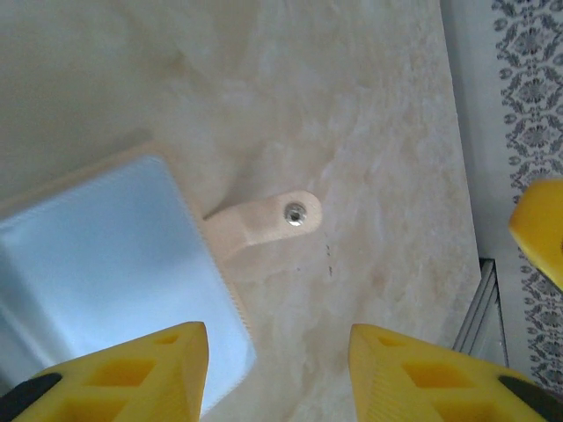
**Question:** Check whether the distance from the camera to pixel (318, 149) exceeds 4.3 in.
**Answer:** Yes

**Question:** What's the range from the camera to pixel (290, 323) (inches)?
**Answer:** Approx. 7.9 in

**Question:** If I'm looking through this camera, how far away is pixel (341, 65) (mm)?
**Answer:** Approx. 245 mm

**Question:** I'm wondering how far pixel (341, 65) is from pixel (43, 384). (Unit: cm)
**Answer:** Approx. 24.5 cm

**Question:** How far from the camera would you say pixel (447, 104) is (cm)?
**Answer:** Approx. 40.5 cm

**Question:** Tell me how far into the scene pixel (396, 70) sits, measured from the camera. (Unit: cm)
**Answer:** Approx. 30.9 cm

